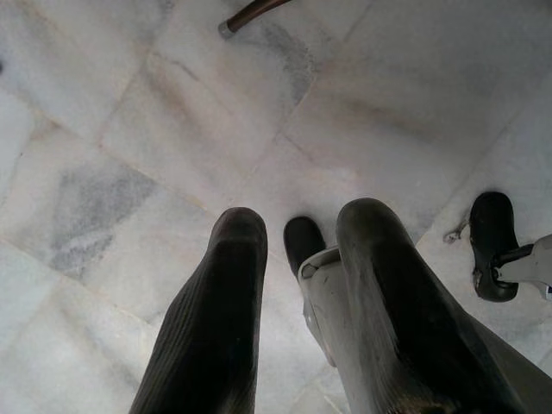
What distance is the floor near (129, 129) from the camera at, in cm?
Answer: From the viewpoint of this photo, the floor near (129, 129) is 64.1 cm away.
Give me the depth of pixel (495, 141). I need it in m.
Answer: Pixel (495, 141) is at a depth of 0.628 m.
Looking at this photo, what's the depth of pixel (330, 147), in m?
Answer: From the lens, pixel (330, 147) is about 0.631 m away.
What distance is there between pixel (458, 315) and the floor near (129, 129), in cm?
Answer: Pixel (458, 315) and the floor near (129, 129) are 67.2 cm apart.
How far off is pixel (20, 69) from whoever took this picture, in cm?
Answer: In camera coordinates, pixel (20, 69) has a depth of 64.9 cm.
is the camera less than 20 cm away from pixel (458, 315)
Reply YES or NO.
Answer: YES
